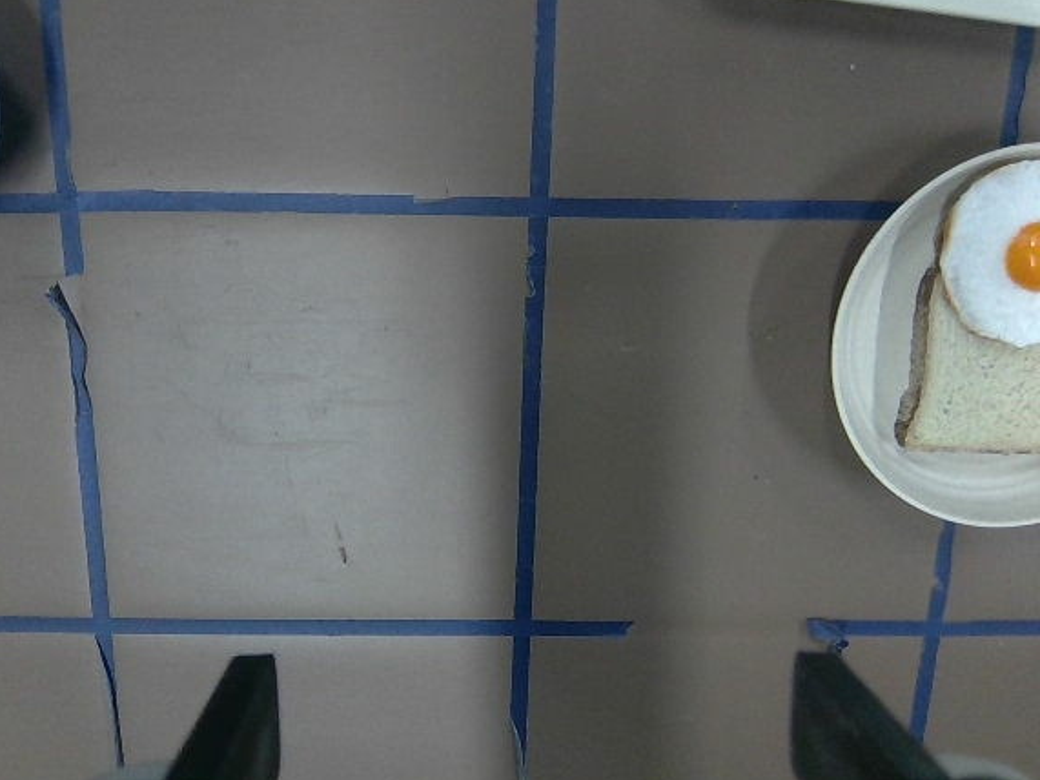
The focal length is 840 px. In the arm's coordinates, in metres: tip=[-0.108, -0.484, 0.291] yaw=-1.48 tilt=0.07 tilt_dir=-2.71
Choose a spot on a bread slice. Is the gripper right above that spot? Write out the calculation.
Bread slice: at (973, 394)
Going straight down, the gripper lands at: (476, 380)
Gap right in the image ≈ 0.260 m
Gap up in the image ≈ -0.010 m
Image right, in the arm's axes = (cos(yaw), sin(yaw)) = (cos(-1.48), sin(-1.48)) = (0.091, -0.996)
Image up, in the arm's axes = (-sin(yaw), cos(yaw)) = (0.996, 0.091)
Move = gap right × image right + gap up × image up = 0.260 × (0.091, -0.996) + (-0.010) × (0.996, 0.091) = (0.014, -0.260) m
New position = tip + move = (-0.108, -0.484) + (0.014, -0.260) = (-0.094, -0.744) m
Length of the move = √(0.014² + (-0.260)²) = 0.260 m
Lined up (within 0.02 m)? 0.260 ≥ 0.02, so no
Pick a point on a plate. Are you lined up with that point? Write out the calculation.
Plate: at (964, 487)
Going straight down, the gripper lands at: (476, 380)
Gap right in the image ≈ 0.266 m
Gap up in the image ≈ -0.063 m
Image right, in the arm's axes = (cos(yaw), sin(yaw)) = (cos(-1.48), sin(-1.48)) = (0.091, -0.996)
Image up, in the arm's axes = (-sin(yaw), cos(yaw)) = (0.996, 0.091)
Move = gap right × image right + gap up × image up = 0.266 × (0.091, -0.996) + (-0.063) × (0.996, 0.091) = (-0.039, -0.271) m
New position = tip + move = (-0.108, -0.484) + (-0.039, -0.271) = (-0.147, -0.755) m
Length of the move = √((-0.039)² + (-0.271)²) = 0.274 m
Lined up (within 0.02 m)? 0.274 ≥ 0.02, so no
